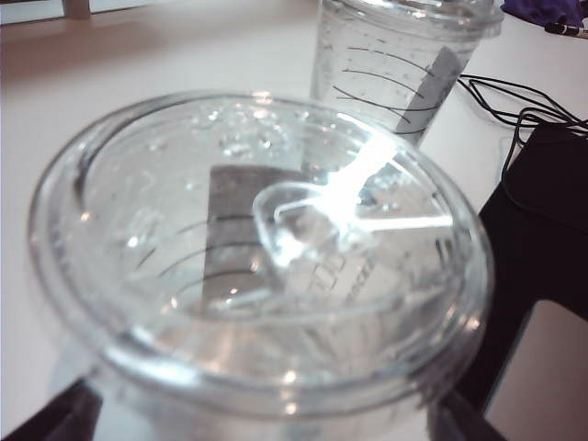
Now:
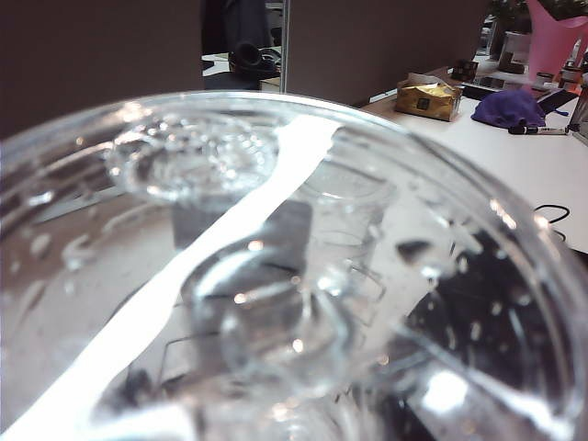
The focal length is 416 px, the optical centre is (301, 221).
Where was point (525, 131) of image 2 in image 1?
[565, 31]
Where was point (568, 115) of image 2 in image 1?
out of view
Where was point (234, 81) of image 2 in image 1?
out of view
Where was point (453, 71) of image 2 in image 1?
out of view
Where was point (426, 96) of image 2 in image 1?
out of view
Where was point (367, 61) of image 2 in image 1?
out of view
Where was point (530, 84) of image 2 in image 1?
out of view
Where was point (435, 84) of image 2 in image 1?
out of view
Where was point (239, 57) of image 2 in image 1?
out of view
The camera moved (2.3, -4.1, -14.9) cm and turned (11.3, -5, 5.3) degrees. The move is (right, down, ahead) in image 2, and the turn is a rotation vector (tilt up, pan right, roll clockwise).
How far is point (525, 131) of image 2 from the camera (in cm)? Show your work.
Match in image 1: (565, 31)
Lens distortion: small
Corrected for the turn = (565, 31) rotated by (-11.3, 5, -5.3) degrees = (582, 91)
Parallax in x = 582 − 525 = 57 px
Pixels from centre = 582 − 301 = 281 px
Depth = (focal length × move right − pixels from centre × move ahead) / parallax = (416 × 2.3 − 281 × (-14.9)) / 57 = (956.8 − (-4186.9)) / 57 = 5143.7 / 57 = 90.2 cm
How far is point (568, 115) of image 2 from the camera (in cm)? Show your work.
Match in image 1: out of view, so can't triangulate
Depth ≈ 108.3 cm
